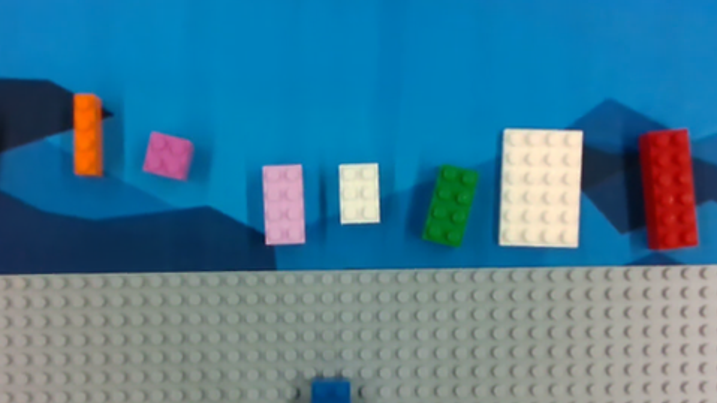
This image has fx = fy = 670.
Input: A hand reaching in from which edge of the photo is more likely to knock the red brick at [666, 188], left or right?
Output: right
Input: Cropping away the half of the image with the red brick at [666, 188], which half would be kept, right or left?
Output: left
